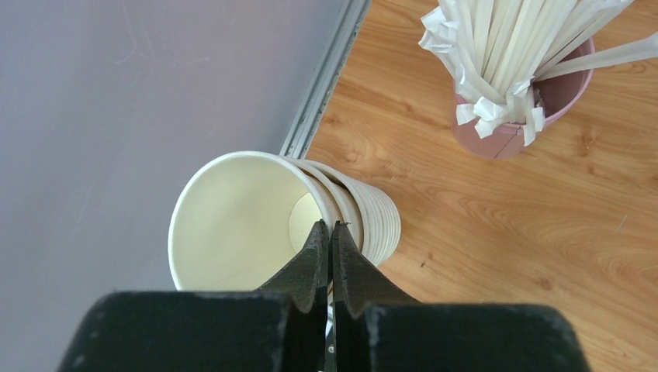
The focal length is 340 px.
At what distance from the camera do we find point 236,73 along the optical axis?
1.312 feet

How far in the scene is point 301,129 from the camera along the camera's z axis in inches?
20.29

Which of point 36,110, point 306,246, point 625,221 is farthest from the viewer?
point 625,221

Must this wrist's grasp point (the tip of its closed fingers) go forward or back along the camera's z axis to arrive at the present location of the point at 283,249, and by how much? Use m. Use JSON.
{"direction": "forward", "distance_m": 0.065}

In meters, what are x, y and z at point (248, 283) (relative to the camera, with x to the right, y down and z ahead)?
(-0.048, 0.052, 0.186)

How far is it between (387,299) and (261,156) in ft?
0.315

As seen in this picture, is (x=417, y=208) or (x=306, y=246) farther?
(x=417, y=208)

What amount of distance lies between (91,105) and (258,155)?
21.7 cm

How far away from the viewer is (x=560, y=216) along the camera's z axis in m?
0.387

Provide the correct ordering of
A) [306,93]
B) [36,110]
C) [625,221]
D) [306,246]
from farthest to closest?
[306,93], [625,221], [36,110], [306,246]

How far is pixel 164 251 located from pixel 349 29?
0.408 m

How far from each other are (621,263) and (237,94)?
1.583ft

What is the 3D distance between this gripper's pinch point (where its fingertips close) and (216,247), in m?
0.068

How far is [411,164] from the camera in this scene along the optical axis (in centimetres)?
44.6

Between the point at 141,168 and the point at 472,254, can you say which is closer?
the point at 141,168

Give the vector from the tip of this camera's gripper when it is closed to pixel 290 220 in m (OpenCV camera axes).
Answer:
(-0.028, 0.003, 0.070)

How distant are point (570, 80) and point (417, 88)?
197 millimetres

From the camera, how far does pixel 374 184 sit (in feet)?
1.509

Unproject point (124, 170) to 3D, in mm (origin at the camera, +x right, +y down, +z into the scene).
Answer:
(-205, -18, 324)

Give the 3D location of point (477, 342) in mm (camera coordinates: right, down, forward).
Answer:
(13, 15, 31)

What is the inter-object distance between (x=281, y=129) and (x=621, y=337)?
1.641 ft

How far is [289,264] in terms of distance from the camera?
95 millimetres

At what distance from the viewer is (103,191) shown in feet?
1.028

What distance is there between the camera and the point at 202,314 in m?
0.033

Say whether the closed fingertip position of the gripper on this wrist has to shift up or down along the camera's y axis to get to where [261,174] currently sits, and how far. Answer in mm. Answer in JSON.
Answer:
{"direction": "up", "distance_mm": 25}

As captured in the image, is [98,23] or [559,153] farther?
[559,153]

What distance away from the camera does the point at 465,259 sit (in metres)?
0.416
